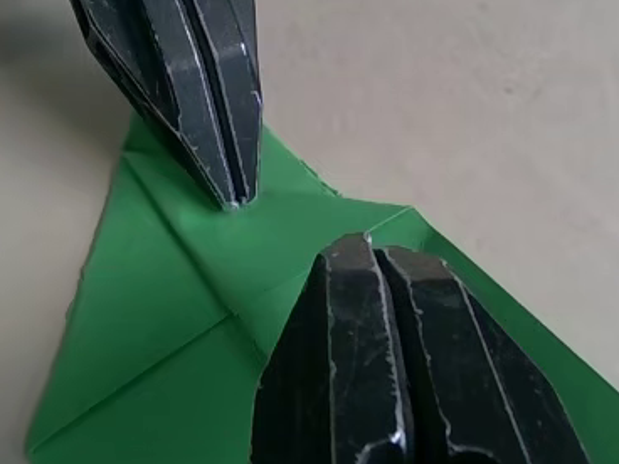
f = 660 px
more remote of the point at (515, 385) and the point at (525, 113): point at (525, 113)
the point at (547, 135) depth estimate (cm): 14.8
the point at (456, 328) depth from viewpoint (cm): 7.1
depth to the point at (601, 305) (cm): 12.7
